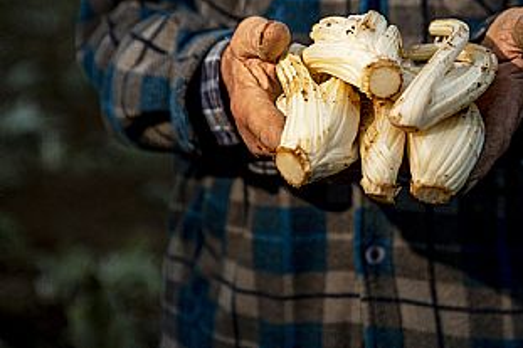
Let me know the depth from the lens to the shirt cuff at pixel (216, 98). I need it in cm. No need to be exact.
Somewhere near 132cm.
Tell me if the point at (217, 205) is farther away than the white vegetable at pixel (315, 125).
Yes
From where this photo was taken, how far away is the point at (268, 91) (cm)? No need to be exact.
Looks like 126cm.
